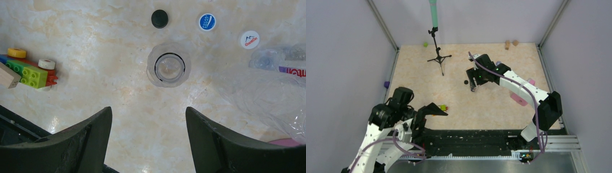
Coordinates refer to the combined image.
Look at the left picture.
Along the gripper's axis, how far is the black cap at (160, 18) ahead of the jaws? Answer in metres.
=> 0.185 metres
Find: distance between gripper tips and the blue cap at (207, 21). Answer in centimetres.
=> 19.7 centimetres
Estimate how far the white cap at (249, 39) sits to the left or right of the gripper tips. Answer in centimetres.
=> Right by 16.9 centimetres
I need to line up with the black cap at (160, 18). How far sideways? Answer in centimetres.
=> Right by 1.6 centimetres
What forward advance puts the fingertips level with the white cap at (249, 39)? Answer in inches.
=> 6.0 inches
